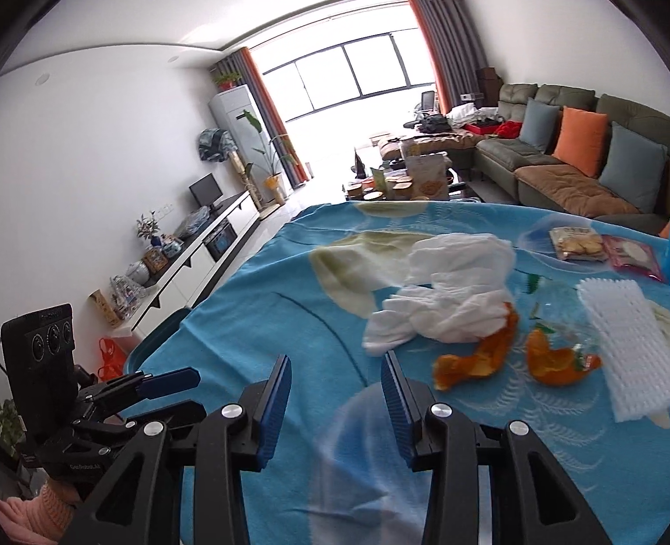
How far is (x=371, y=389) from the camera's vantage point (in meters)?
0.17

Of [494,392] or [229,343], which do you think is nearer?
[494,392]

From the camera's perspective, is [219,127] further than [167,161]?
Yes

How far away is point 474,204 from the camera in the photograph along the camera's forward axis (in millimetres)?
289

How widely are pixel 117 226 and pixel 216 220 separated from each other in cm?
92.1

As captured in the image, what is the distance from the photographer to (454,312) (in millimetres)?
166

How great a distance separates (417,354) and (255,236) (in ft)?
8.92

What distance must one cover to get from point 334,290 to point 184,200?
264.9 centimetres

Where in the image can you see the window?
(359, 75)

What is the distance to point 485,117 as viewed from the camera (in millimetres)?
2005

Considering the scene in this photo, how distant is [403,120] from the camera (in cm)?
403.0

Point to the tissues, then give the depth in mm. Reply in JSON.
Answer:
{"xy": [447, 290], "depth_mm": 183}

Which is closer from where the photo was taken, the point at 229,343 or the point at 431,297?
the point at 431,297

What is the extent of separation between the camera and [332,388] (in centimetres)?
17.7

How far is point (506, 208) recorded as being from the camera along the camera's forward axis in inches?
10.53

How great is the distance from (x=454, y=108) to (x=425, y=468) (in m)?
3.12

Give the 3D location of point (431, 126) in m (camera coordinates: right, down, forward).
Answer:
(0.967, -1.495, 2.314)

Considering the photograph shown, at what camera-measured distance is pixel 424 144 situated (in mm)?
1910

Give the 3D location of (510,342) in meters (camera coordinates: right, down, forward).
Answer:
(0.118, 0.044, 0.148)
